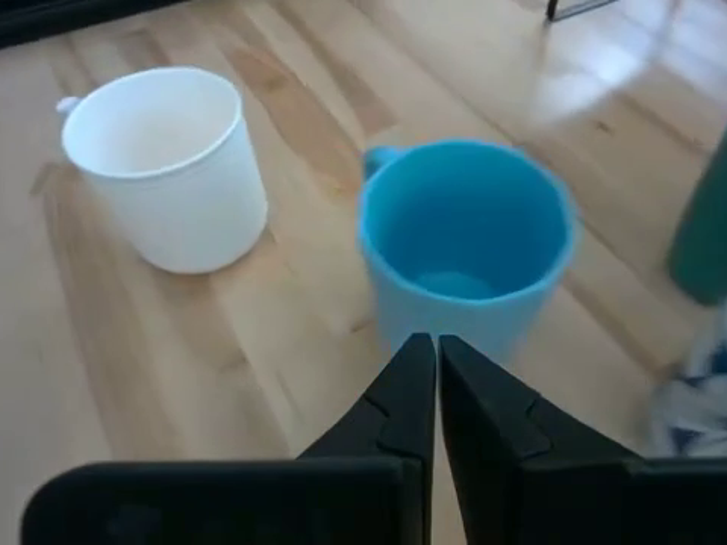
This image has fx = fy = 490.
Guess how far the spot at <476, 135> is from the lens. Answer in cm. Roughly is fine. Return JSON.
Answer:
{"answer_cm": 37}
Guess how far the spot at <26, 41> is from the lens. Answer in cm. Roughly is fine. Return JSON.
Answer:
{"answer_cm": 47}
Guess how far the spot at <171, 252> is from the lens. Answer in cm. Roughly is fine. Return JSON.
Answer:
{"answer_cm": 28}
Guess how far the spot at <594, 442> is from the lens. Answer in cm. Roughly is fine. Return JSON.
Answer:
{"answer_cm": 6}
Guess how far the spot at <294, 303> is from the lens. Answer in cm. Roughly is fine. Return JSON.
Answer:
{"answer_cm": 29}
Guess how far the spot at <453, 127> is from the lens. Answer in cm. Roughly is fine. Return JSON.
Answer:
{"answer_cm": 37}
